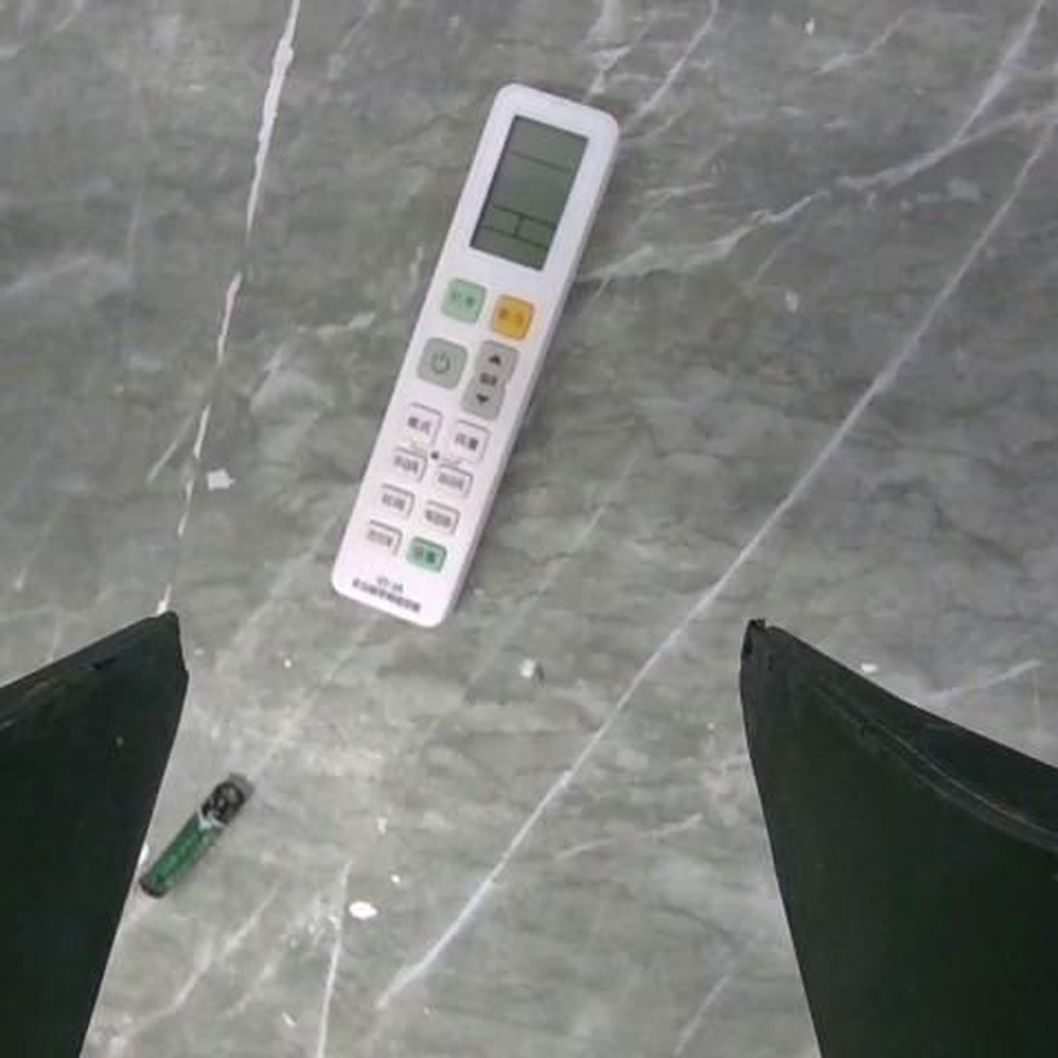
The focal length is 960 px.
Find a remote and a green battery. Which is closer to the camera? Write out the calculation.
Remote: pixel (549, 137), depth ≈ 25.6 cm
Green battery: pixel (232, 792), depth ≈ 29.8 cm
Comparison: 25.6 < 29.8
Closer to the camera: remote
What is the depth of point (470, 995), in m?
0.298
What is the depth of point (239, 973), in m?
0.308
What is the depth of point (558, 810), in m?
0.290
